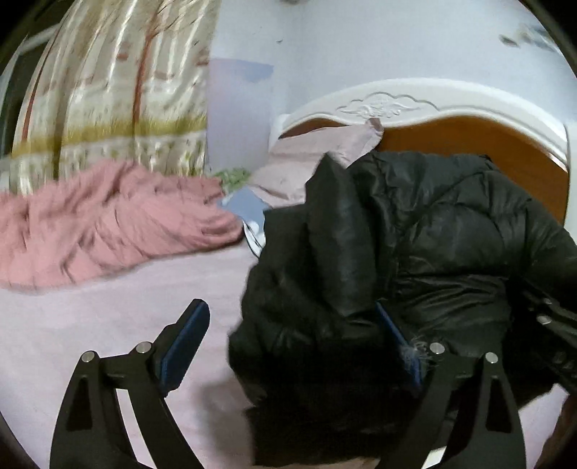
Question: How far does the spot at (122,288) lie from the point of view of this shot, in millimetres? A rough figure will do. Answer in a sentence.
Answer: It's 307 millimeters away.

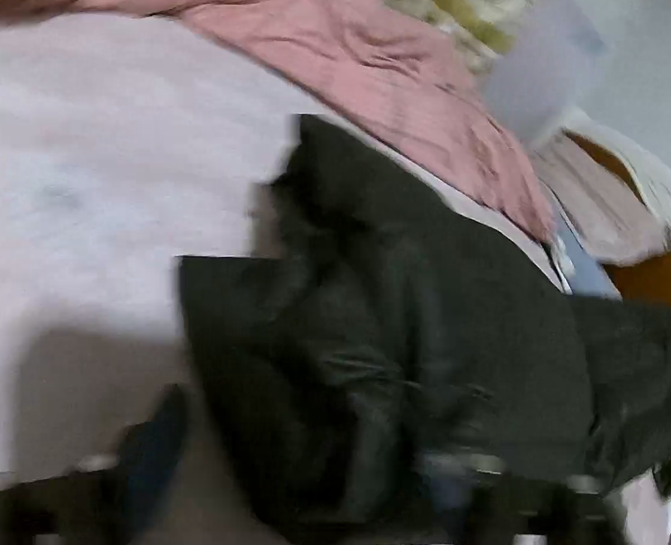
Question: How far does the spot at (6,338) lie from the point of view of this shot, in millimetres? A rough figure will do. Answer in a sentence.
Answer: It's 89 millimeters away.

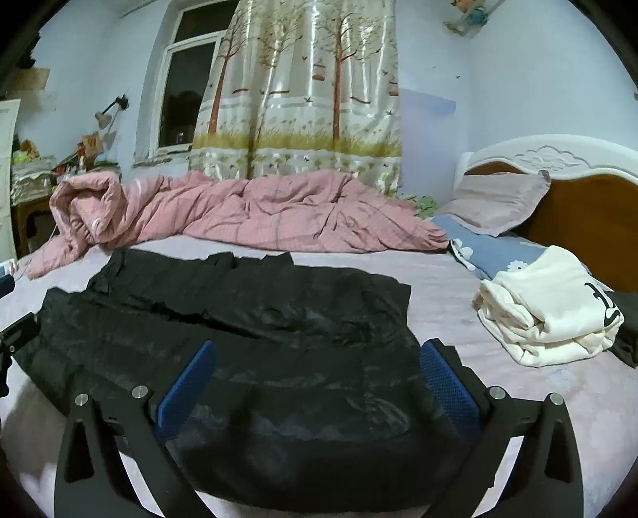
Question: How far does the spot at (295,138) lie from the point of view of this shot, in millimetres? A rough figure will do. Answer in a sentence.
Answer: It's 1133 millimeters away.

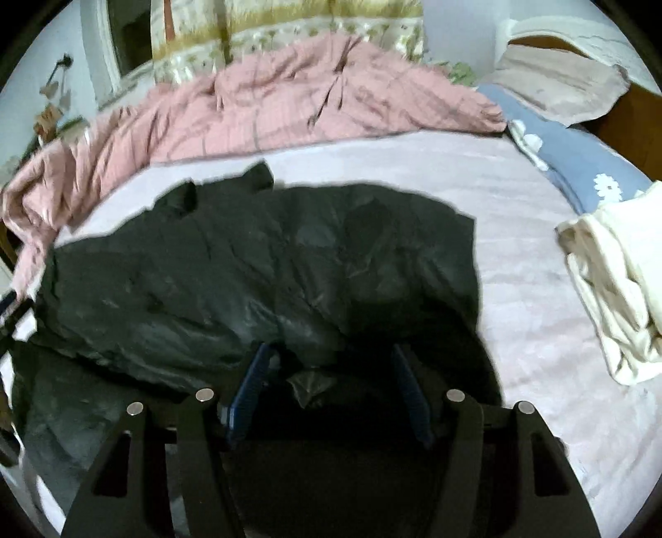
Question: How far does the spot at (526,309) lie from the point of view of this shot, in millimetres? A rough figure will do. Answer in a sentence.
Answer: It's 166 millimeters away.

